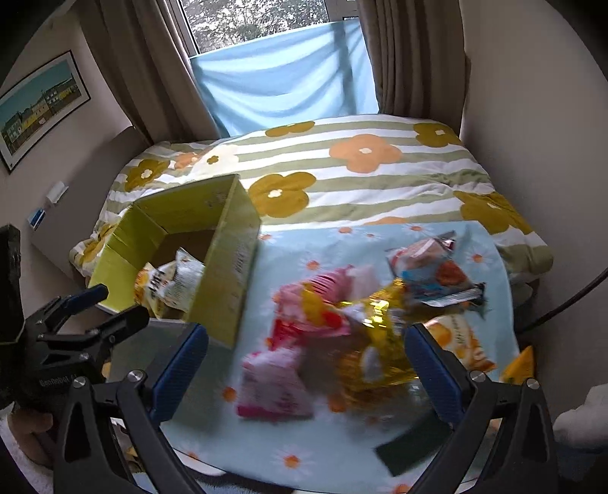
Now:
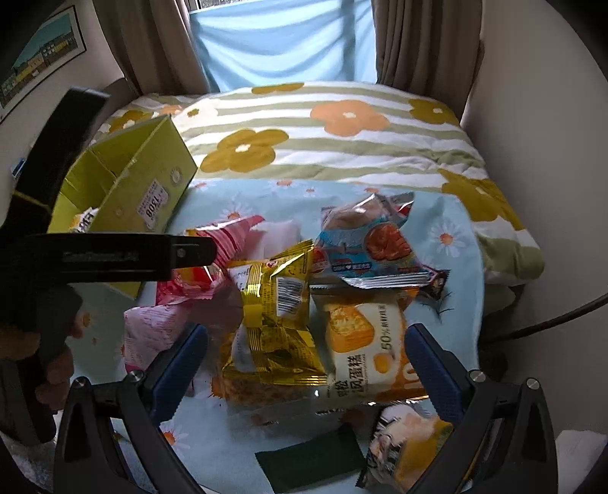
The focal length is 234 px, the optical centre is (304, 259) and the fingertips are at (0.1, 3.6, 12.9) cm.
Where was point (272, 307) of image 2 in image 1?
[390, 331]
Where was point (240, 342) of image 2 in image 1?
[372, 359]
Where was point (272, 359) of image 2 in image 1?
[395, 366]
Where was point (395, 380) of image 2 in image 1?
[470, 362]
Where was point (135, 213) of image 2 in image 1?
[229, 271]
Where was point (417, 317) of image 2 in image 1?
[469, 320]
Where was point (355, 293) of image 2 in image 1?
[432, 310]
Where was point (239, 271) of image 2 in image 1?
[352, 310]
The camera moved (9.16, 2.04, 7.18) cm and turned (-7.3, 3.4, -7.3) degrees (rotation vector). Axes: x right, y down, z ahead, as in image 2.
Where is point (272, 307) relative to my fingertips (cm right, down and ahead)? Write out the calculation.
Match in image 1: (390, 331)
Lens distortion: too large to triangulate
Depth by eye ≈ 16.3 cm
Right of the camera = (x − centre x) × depth ÷ focal length = (272 − 304) × 16.3 ÷ 234 = -2.2 cm
Down from the camera = (y − centre y) × depth ÷ focal length = (307 − 259) × 16.3 ÷ 234 = 3.3 cm
Offset = (right, down, depth) − fingertips = (-2.2, 3.3, 16.3) − (0.1, 3.6, 12.9) = (-2.3, -0.3, 3.4) cm
Is that point where the fingertips would close? no
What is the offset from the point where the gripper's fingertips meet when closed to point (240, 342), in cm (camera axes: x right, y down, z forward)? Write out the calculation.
Match in image 1: (372, 359)
Lens distortion: too large to triangulate
Depth by eye ≈ 16.3 cm
Right of the camera ≈ -4.8 cm
Down from the camera ≈ 6.2 cm
Offset = (right, down, depth) − fingertips = (-4.8, 6.2, 16.3) − (0.1, 3.6, 12.9) = (-4.9, 2.6, 3.4) cm
Is that point where the fingertips would close? no
